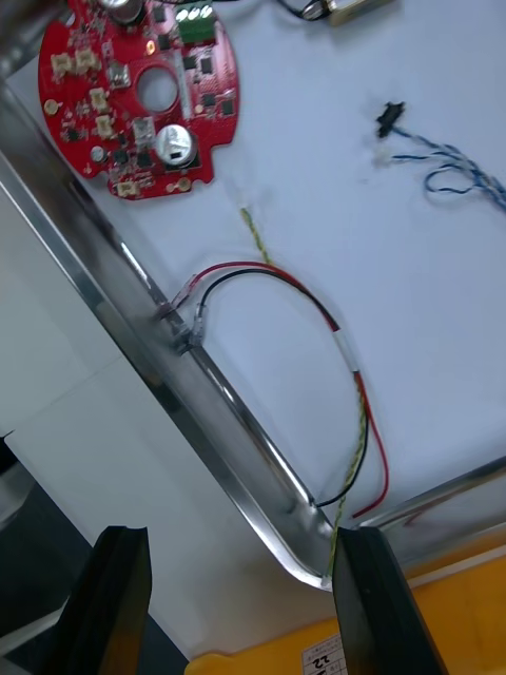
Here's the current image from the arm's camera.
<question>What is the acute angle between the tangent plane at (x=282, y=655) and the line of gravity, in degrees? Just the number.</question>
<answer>1</answer>
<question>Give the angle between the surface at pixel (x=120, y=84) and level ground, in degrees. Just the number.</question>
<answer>13</answer>
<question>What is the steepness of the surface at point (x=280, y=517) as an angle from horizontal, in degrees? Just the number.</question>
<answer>83</answer>
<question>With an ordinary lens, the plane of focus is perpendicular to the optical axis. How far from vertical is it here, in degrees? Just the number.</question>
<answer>70</answer>
